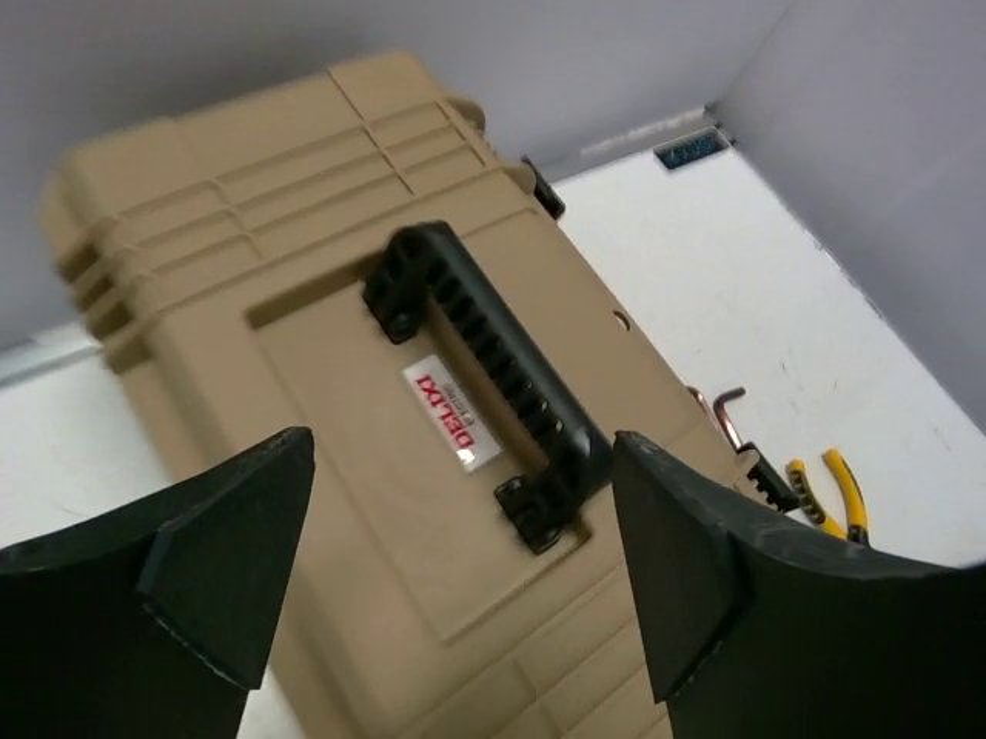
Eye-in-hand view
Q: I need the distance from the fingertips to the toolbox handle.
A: 124 millimeters
